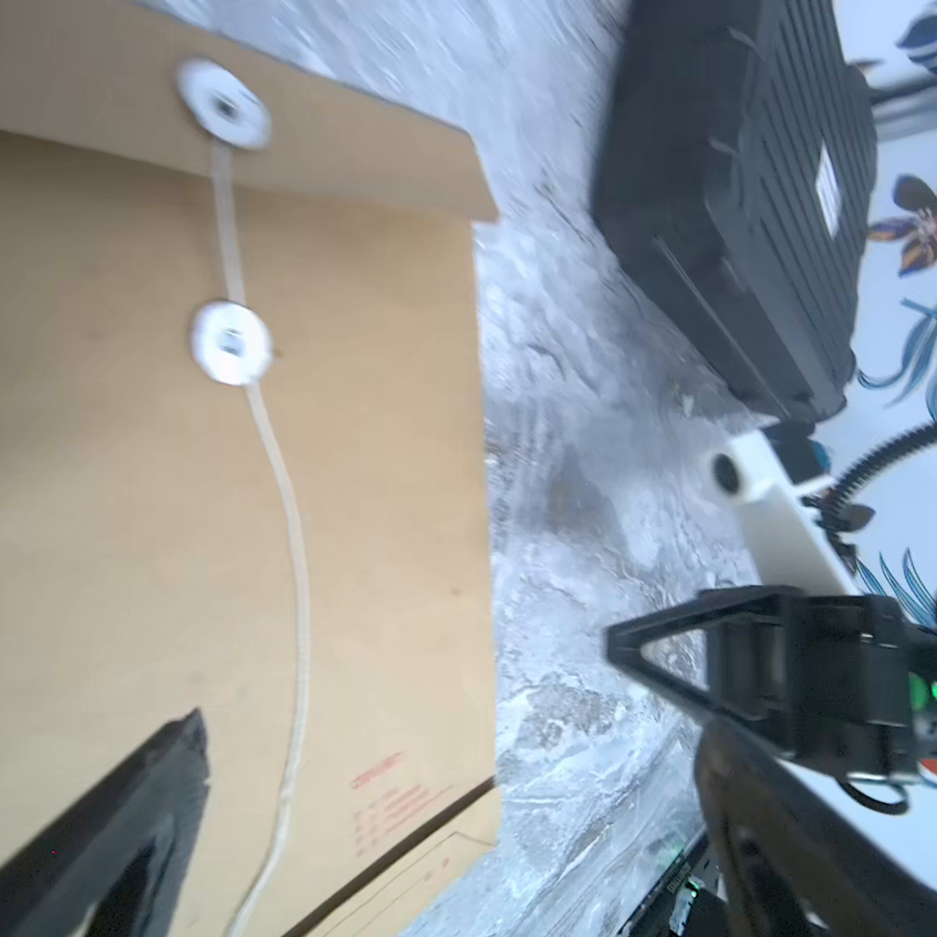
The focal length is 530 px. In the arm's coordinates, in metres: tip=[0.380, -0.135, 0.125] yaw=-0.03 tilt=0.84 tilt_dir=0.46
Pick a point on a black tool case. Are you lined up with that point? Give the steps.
Black tool case: pixel (735, 176)
Where the gripper would land if lowered vertically: (205, 585)
Gap right in the picture ≈ 0.245 m
Gap up in the picture ≈ 0.161 m
Picture right, in the arm's axes = (cos(yaw), sin(yaw)) = (cos(-0.03), sin(-0.03)) = (1.000, -0.030)
Picture up, in the arm's axes = (-sin(yaw), cos(yaw)) = (0.030, 1.000)
Move = gap right * picture right + gap up * picture up = 0.245 * (1.000, -0.030) + 0.161 * (0.030, 1.000) = (0.250, 0.154) m
New position = tip + move = (0.380, -0.135) + (0.250, 0.154) = (0.630, 0.019) m
Distance to move = sqrt(0.250^2 + 0.154^2) = 0.294 m
Lined up (within 0.02 m)? 0.294 >= 0.02, so no
